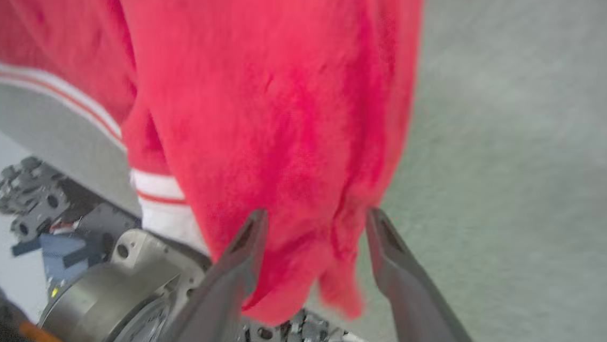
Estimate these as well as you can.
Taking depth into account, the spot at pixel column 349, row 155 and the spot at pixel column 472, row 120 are 6.1 centimeters apart.
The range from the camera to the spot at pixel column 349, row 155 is 12.6 centimeters.
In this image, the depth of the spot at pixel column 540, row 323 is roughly 14.8 centimeters.
